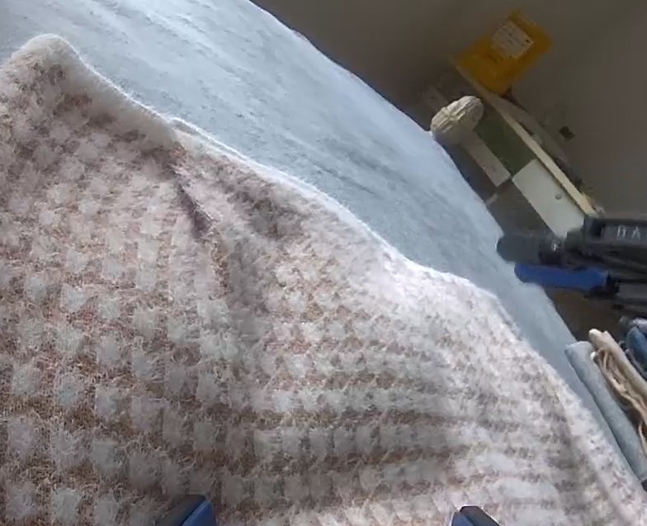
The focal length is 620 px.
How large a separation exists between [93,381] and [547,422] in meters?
0.250

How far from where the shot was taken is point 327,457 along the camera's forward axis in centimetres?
18.8

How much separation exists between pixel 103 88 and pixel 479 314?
22.7cm

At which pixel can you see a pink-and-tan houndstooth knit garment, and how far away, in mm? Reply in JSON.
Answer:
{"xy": [165, 341], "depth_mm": 165}

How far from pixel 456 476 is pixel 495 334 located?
0.125m

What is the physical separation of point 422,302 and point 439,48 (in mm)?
1821

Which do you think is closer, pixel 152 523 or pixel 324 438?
pixel 152 523

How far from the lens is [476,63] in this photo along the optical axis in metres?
1.868

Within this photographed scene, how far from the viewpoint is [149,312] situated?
0.548ft

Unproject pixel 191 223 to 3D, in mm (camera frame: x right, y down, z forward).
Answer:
(-46, -15, 214)

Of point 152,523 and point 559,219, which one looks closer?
point 152,523

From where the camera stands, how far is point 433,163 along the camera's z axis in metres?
1.003

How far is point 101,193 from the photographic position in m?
0.195

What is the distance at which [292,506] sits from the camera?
171 mm

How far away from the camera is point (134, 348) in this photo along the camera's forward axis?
0.510 feet

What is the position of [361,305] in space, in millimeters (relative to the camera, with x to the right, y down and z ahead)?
(15, 16, 243)

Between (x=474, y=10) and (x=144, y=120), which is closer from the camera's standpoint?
(x=144, y=120)

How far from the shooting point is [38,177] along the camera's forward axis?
0.175m
